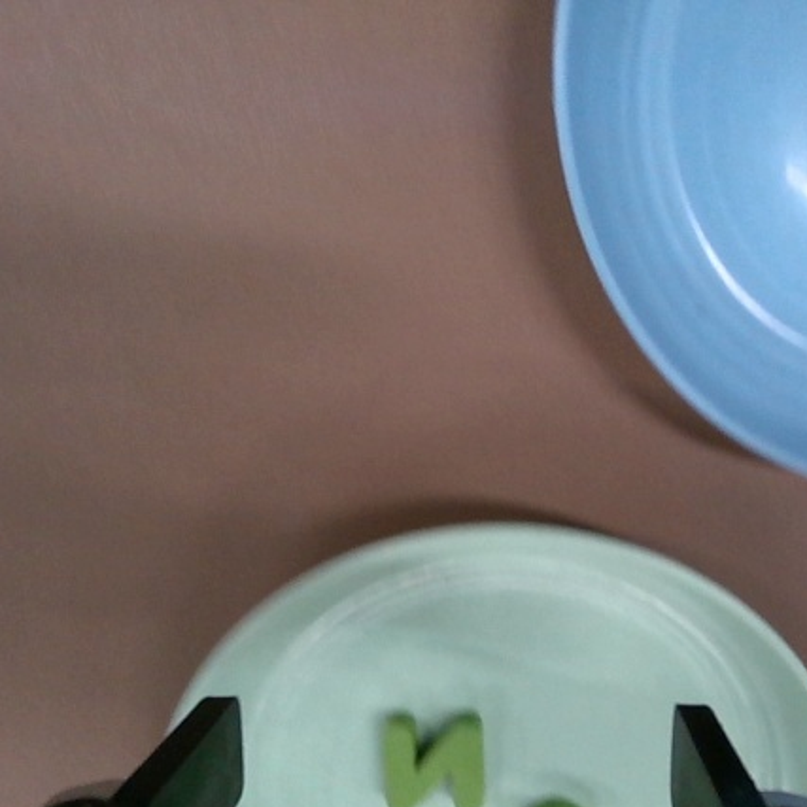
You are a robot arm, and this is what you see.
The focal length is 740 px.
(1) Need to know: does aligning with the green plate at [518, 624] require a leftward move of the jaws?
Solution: No
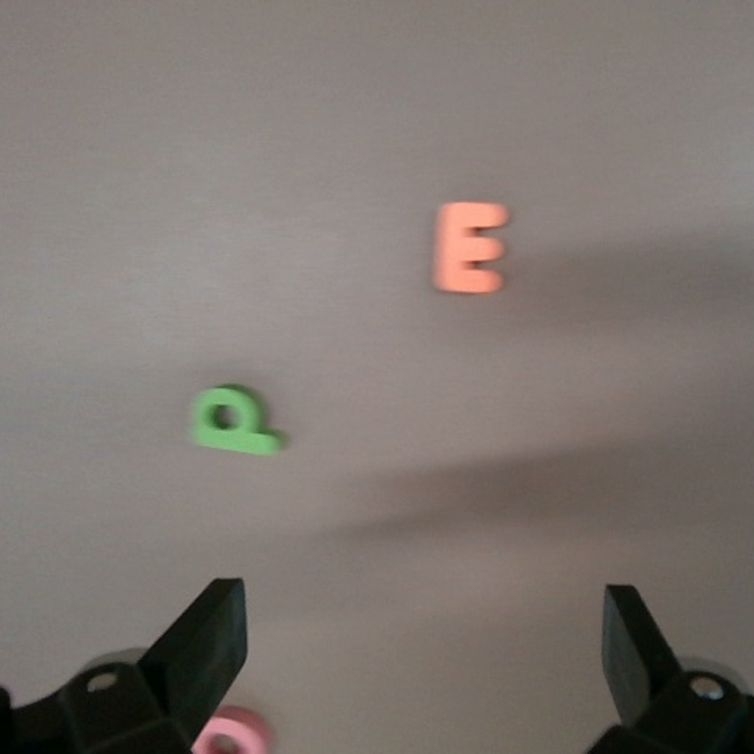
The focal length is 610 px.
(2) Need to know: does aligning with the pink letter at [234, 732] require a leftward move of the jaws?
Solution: Yes
